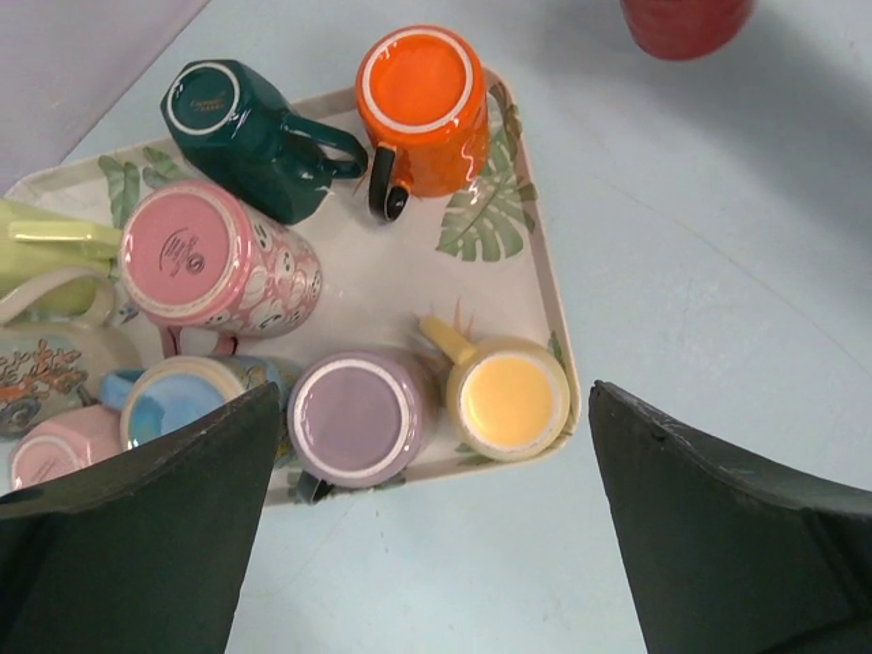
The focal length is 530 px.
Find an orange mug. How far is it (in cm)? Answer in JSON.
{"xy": [418, 89], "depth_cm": 33.0}
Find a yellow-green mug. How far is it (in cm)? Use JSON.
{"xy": [507, 394], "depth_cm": 29.1}
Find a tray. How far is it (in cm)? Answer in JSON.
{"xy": [461, 258], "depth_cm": 40.3}
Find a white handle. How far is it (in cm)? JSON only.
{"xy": [14, 305], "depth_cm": 34.7}
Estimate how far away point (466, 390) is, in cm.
29.2
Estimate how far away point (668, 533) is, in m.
0.098
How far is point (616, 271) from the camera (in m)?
0.391
